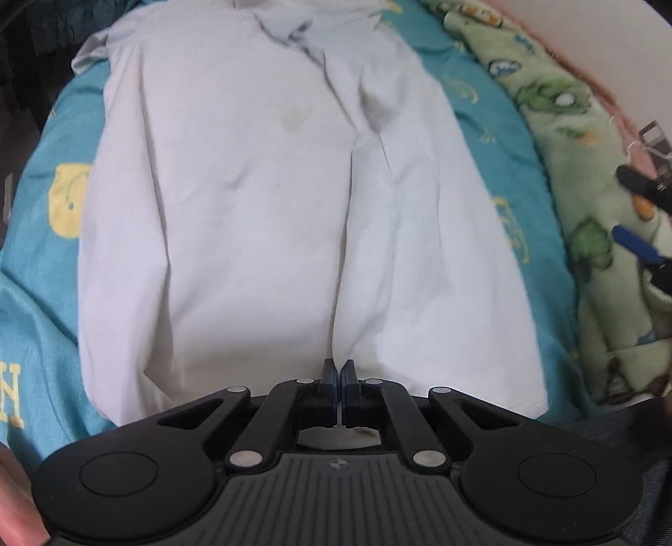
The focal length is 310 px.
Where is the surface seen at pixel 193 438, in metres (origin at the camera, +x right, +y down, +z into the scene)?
(-0.035, 0.035, 0.064)

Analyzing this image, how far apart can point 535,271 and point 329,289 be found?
0.258m

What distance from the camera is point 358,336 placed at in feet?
0.547

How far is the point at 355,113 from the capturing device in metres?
0.252

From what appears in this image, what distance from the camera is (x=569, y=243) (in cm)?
34.5

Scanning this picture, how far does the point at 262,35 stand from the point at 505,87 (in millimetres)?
503

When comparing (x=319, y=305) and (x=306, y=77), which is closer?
(x=319, y=305)

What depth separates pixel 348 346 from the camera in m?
0.163

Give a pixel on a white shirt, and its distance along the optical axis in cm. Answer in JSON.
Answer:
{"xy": [252, 202], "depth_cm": 19.2}

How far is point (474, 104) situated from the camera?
0.426m

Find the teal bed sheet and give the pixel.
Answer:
(38, 261)

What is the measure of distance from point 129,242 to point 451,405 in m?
0.177

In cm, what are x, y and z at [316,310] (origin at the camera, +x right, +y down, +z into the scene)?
(-1.4, 1.0, 18.5)

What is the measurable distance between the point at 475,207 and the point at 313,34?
270 mm

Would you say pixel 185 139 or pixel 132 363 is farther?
pixel 185 139

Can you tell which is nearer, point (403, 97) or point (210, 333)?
point (210, 333)

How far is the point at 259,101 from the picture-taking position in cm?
22.4

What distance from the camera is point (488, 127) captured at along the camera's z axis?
0.385 metres

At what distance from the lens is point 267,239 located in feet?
0.615
